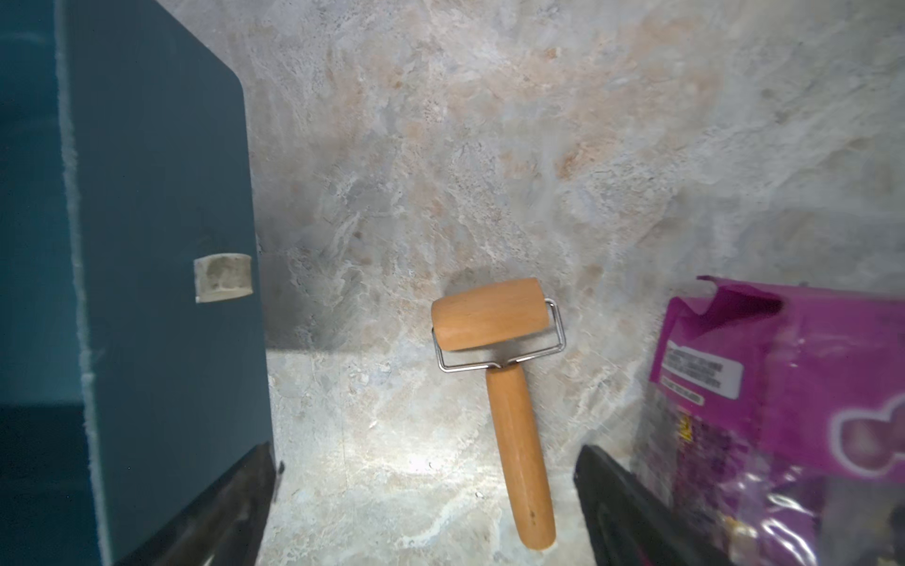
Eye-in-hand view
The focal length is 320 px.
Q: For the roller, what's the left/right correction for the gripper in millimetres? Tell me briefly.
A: 30 mm to the right.
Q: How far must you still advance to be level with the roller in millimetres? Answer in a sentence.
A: That'd be 79 mm.
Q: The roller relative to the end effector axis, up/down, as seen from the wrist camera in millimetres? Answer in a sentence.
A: I'd say 1 mm up.
